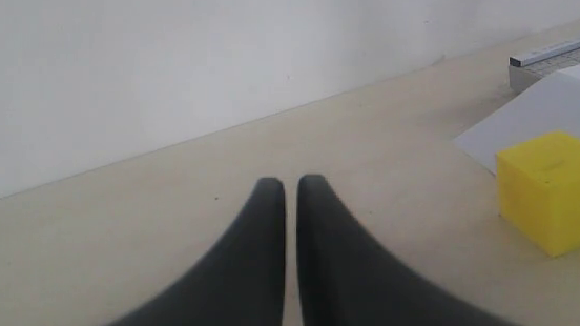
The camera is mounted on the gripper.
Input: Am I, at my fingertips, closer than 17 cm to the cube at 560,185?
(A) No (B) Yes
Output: A
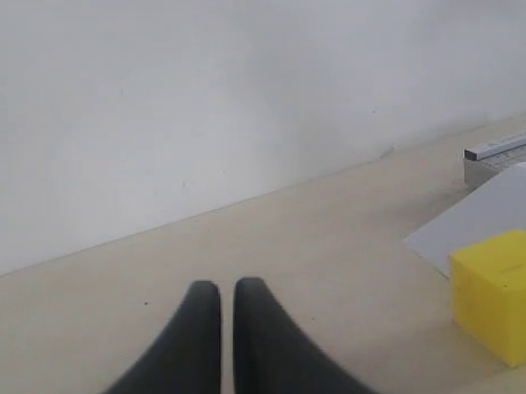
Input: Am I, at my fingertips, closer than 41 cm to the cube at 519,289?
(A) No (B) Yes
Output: B
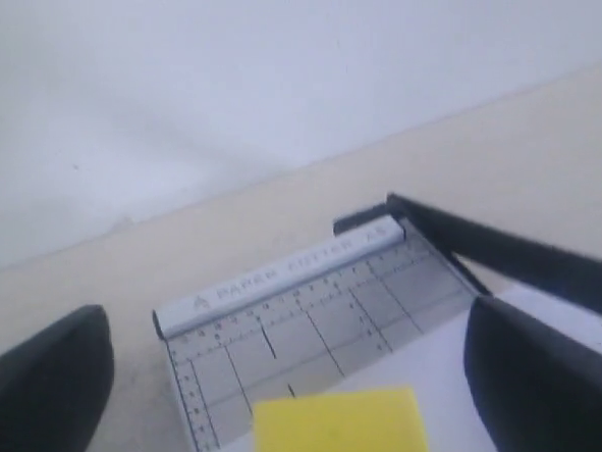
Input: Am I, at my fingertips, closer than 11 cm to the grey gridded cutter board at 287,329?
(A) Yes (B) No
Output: B
